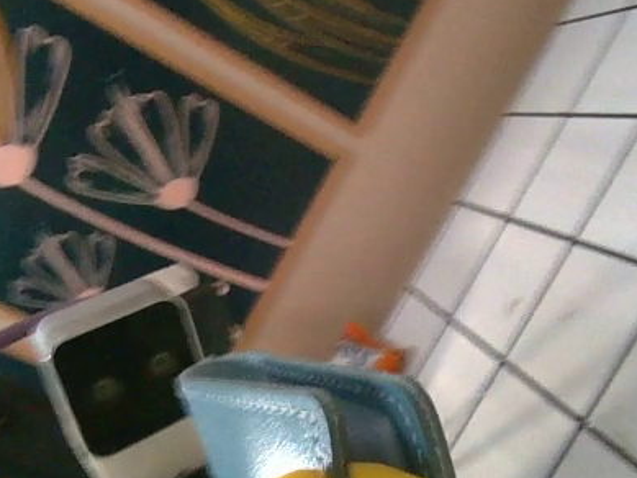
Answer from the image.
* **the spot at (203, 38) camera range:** 66.1 cm
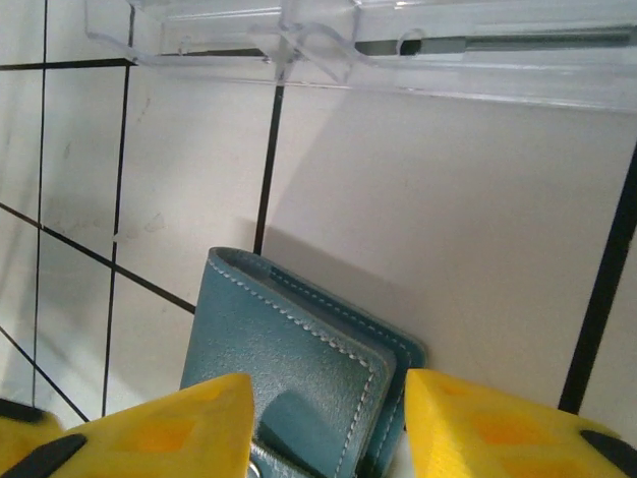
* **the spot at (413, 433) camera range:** 8.6 cm
